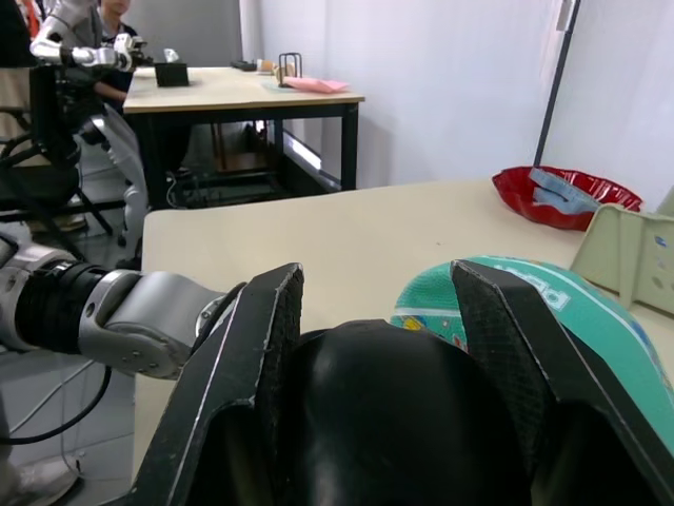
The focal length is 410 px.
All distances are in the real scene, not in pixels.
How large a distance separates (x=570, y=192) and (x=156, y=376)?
67.9cm

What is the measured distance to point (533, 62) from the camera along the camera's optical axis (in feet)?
3.200

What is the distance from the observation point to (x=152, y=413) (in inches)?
13.12

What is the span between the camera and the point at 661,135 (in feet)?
2.344

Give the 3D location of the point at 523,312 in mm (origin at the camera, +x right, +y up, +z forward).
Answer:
(31, -10, 69)

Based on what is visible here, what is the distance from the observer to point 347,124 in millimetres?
1447

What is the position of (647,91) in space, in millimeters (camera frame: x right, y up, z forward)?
(558, 287, 731)

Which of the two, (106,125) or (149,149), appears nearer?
(149,149)

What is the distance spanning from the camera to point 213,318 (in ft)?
0.854

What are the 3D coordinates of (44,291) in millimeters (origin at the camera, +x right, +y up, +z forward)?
(-188, -26, 262)

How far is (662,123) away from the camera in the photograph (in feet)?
2.333

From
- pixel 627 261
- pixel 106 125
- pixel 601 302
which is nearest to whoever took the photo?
pixel 601 302

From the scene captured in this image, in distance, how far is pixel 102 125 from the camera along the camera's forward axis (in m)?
1.552

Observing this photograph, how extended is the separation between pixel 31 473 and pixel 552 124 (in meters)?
1.410

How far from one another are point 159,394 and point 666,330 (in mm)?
507

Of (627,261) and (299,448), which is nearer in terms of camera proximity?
(299,448)

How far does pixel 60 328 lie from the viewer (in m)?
0.257

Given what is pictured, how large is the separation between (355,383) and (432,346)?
18mm

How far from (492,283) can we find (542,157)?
1007 millimetres

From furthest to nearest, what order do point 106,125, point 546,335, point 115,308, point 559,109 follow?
point 106,125 > point 559,109 > point 115,308 > point 546,335

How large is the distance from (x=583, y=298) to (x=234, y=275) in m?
0.405

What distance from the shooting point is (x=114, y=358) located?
26.4 centimetres

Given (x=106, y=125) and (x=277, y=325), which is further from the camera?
(x=106, y=125)
